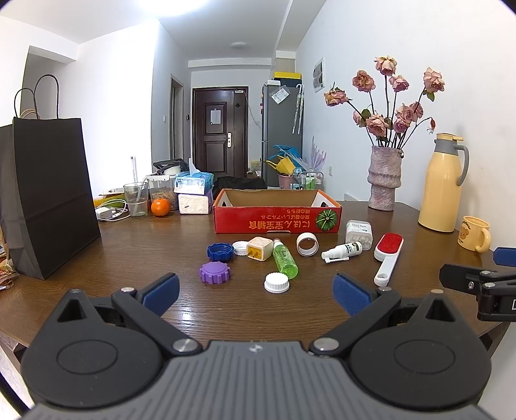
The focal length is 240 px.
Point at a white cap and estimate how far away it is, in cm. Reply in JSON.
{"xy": [276, 282], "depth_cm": 37.1}
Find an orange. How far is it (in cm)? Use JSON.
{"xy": [160, 207], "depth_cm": 71.5}
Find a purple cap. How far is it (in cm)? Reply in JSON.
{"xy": [214, 272], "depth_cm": 39.5}
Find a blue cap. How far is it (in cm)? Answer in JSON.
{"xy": [220, 251], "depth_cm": 48.9}
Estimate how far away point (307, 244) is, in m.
0.535
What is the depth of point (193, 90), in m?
4.409
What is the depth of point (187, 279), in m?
0.400
